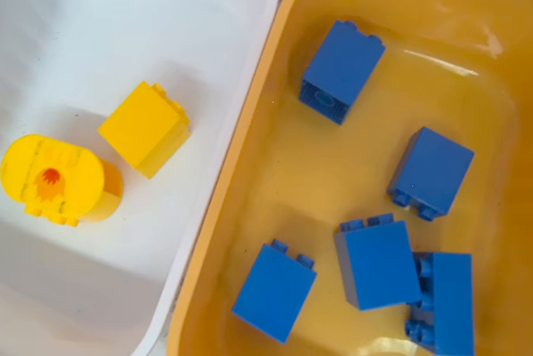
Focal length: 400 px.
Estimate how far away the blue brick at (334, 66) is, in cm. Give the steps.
Physical size ≈ 3.1 cm
Opposite edges: (315, 55), (364, 85)
Size in pixels = √((364 - 315)² + (85 - 55)²) = 57 px
Depth = focal length × physical size / size in pixels = 400 × 3.1 / 57 = 21.8 cm
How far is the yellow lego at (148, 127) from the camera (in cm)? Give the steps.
Physical size ≈ 4.1 cm
Opposite edges: (121, 157), (173, 101)
Size in pixels = √((173 - 121)² + (157 - 101)²) = 76 px
Depth = focal length × physical size / size in pixels = 400 × 4.1 / 76 = 21.6 cm
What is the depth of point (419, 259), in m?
0.21
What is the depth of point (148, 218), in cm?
25.2
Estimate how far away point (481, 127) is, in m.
0.24
